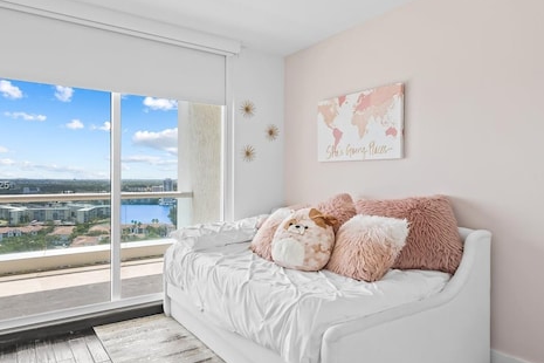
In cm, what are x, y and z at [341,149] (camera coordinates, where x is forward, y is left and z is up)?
(332, -59, 28)

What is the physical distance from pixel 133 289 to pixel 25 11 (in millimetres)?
2330

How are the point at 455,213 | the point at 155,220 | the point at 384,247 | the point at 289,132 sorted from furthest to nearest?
the point at 289,132
the point at 155,220
the point at 455,213
the point at 384,247

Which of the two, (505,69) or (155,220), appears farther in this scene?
(155,220)

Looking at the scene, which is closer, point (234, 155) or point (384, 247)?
point (384, 247)

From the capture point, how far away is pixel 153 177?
324cm

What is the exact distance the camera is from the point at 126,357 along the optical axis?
2.35m

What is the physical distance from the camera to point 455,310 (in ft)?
6.82

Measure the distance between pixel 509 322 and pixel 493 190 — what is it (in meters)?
0.79

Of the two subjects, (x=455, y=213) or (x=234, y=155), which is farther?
(x=234, y=155)

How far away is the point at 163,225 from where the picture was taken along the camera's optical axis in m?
3.32

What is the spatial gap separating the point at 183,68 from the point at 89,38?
81cm

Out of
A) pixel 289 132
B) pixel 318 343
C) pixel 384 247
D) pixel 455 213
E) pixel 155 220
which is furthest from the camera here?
pixel 289 132

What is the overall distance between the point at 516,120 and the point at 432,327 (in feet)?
4.31

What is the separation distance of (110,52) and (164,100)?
1.97 ft

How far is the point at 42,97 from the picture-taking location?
2698 mm

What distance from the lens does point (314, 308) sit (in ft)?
5.49

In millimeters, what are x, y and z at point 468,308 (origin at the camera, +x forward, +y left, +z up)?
(2183, -1089, -712)

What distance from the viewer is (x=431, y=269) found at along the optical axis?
2307mm

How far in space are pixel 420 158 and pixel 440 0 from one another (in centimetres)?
108

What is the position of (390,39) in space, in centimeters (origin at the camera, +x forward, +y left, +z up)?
(297, -90, 109)

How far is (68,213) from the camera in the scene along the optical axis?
285 centimetres

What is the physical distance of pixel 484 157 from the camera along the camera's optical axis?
2452 millimetres
